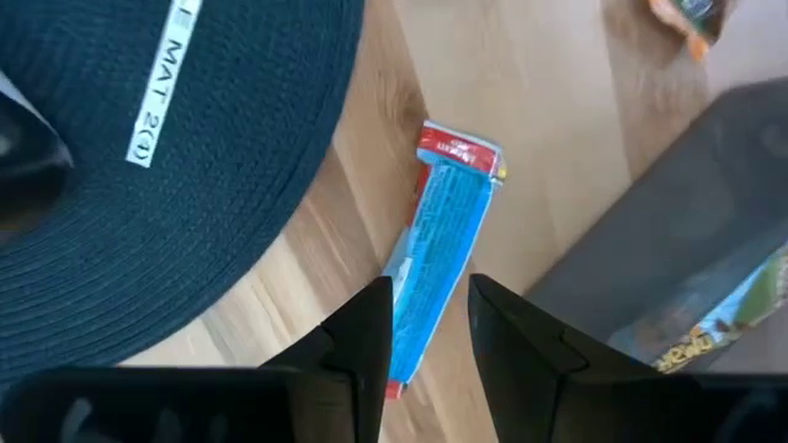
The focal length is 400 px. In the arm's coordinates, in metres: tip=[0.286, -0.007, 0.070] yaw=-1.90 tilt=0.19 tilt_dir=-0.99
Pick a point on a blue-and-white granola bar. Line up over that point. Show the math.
Blue-and-white granola bar: at (442, 247)
Spot straight below the gripper: (403, 241)
Offset right in the image ~ 0.017 m
Offset up in the image ~ -0.003 m
Image right, in the arm's axes = (cos(yaw), sin(yaw)) = (cos(-1.90), sin(-1.90)) = (-0.323, -0.946)
Image up, in the arm's axes = (-sin(yaw), cos(yaw)) = (0.946, -0.323)
Move = offset right * image right + offset up * image up = 0.017 * (-0.323, -0.946) + (-0.003) * (0.946, -0.323) = (-0.008, -0.015) m
New position = tip + move = (0.286, -0.007) + (-0.008, -0.015) = (0.278, -0.022) m
Distance to move = sqrt((-0.008)**2 + (-0.015)**2) = 0.017 m
Lined up to begin with (within 0.02 m)? 0.017 < 0.02, so yes
